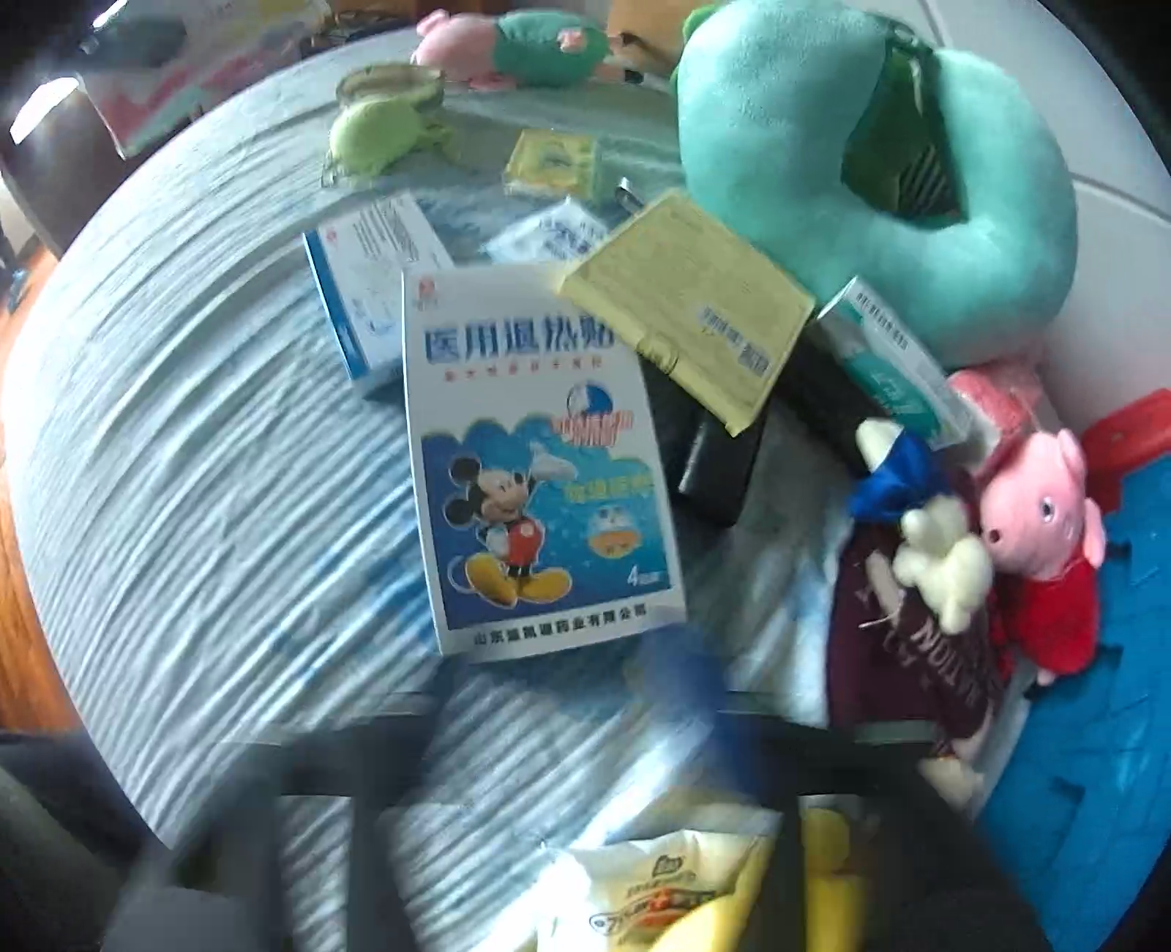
Q1. How much jaw opening does the Mickey Mouse box require?
Options: 7.1 inches | 1.3 inches | 4.0 inches | 2.2 inches
A1. 4.0 inches

Q2. What's the depth of the Mickey Mouse box in this frame?
Options: 6.9 inches | 4.2 inches
A2. 6.9 inches

